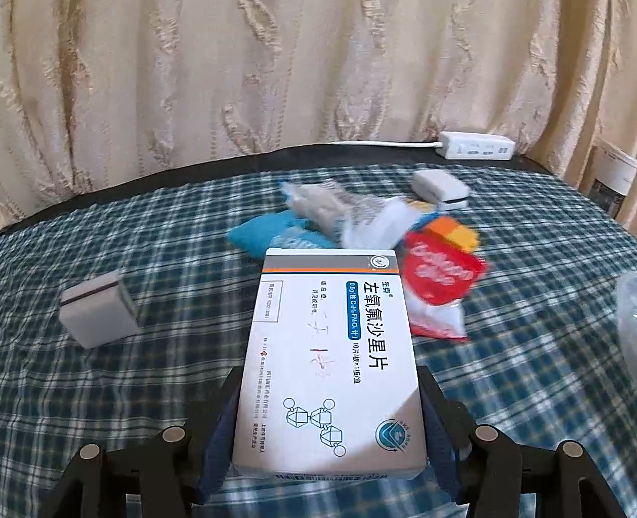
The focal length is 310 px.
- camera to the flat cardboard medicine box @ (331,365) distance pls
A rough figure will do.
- 11 centimetres
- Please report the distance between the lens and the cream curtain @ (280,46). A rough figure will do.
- 36 centimetres
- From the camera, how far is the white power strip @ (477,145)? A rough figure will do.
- 50 centimetres
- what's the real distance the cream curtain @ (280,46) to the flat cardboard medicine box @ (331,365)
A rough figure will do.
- 43 centimetres
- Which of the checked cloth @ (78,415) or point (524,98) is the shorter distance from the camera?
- The checked cloth @ (78,415)
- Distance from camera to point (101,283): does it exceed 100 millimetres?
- Yes
